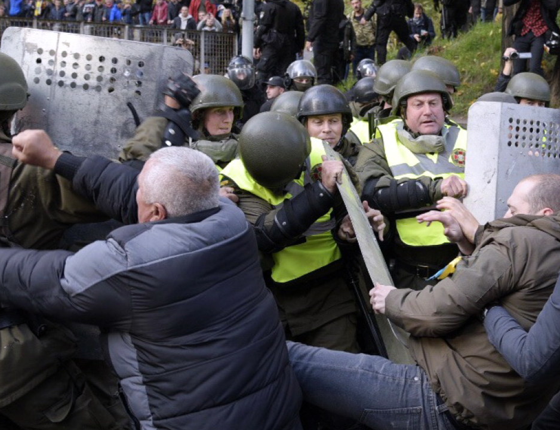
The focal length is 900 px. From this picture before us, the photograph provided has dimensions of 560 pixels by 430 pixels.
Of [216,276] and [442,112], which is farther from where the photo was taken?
[442,112]

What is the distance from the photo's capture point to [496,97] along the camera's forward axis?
6.34 meters

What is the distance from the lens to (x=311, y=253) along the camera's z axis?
4419 millimetres

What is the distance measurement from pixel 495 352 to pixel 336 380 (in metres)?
0.58

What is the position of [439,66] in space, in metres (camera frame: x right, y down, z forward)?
(1.00, -0.93, 5.73)

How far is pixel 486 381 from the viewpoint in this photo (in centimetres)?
298

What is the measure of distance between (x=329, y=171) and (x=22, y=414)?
165cm

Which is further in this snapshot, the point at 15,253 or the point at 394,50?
the point at 394,50

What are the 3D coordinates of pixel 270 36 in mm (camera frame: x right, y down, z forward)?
(-134, -2398, 12165)

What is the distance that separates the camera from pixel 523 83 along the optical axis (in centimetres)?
658

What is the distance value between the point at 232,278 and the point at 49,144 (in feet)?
3.05

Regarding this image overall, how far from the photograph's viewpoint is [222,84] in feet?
16.1

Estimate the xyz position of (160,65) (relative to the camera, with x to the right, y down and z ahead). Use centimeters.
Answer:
(-55, -69, 418)

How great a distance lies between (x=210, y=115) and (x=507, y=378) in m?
2.53

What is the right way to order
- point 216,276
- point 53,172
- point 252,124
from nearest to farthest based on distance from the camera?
point 216,276
point 53,172
point 252,124

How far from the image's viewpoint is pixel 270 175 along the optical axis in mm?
4110

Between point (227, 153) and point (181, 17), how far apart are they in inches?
710

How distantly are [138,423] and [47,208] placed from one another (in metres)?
0.99

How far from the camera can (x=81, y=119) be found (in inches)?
164

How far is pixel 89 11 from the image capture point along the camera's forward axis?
27.5 metres

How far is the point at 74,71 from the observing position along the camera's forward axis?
414cm

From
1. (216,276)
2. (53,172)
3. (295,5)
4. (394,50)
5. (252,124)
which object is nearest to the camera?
(216,276)
